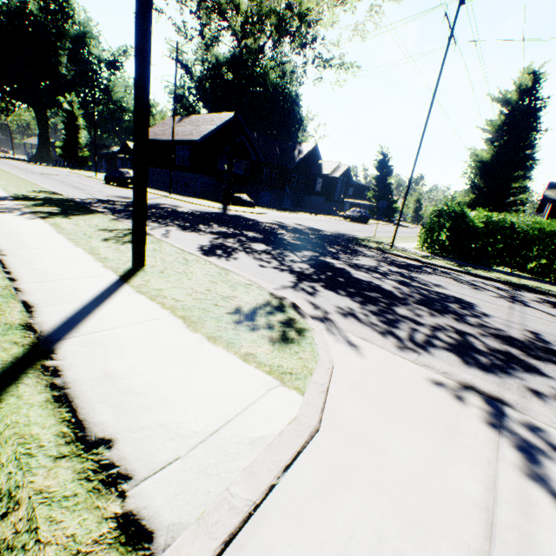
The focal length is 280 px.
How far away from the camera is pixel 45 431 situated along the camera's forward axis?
169 cm

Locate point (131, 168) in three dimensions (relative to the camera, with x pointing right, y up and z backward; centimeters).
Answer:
(-3433, 2577, -6519)

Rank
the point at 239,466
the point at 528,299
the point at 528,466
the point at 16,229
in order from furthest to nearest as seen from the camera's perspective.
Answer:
1. the point at 528,299
2. the point at 16,229
3. the point at 528,466
4. the point at 239,466

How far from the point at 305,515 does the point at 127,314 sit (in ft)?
8.82

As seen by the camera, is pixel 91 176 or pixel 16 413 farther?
pixel 91 176

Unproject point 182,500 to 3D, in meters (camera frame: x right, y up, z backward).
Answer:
(-0.50, -1.17, -1.46)

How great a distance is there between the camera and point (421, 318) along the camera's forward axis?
494 centimetres

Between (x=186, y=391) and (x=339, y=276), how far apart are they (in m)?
5.31

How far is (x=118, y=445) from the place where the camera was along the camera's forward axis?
5.53 ft

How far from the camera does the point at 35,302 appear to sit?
10.3ft

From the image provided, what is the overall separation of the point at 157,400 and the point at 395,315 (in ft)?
13.3

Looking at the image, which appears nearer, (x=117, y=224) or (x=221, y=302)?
(x=221, y=302)

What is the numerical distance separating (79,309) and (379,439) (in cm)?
329

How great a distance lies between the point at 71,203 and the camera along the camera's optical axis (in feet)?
35.1

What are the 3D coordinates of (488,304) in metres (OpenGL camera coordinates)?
(5.05, -0.64, -6.66)

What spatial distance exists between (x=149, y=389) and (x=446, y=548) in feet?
6.82

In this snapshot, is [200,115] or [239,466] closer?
[239,466]

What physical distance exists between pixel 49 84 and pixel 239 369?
91659 millimetres

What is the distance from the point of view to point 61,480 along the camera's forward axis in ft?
4.76

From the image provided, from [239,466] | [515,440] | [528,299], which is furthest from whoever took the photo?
[528,299]

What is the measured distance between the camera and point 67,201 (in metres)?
11.2

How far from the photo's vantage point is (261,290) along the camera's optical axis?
186 inches

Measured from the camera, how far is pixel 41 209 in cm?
850
